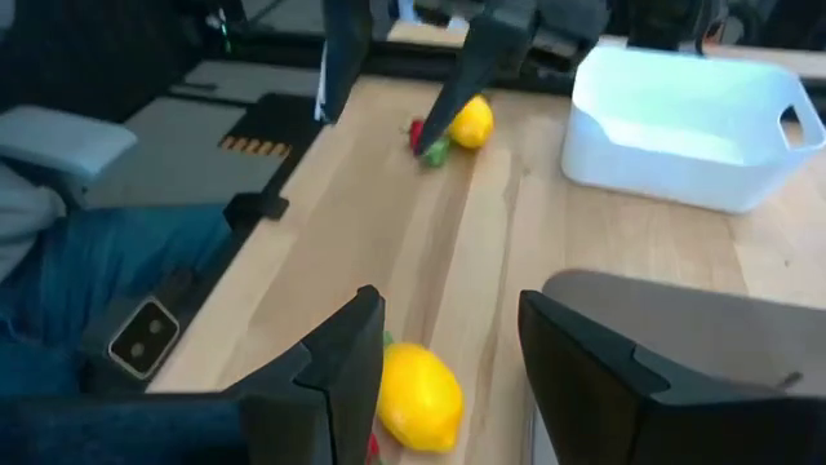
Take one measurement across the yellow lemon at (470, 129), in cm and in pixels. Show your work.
True size ~ 5.0 cm
Edge pixels: (461, 143), (487, 104)
Apparent size = sqrt((487 - 461)**2 + (143 - 104)**2) = 47 px
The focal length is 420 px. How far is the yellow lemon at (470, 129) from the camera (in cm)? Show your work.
Depth = focal length * true size / apparent size = 420 * 5.0 / 47 = 44.7 cm
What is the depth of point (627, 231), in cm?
37.5
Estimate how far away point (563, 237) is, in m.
0.374
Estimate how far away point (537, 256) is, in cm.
35.9
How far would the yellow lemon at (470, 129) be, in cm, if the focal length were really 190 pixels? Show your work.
Depth = focal length * true size / apparent size = 190 * 5.0 / 47 = 20.2 cm
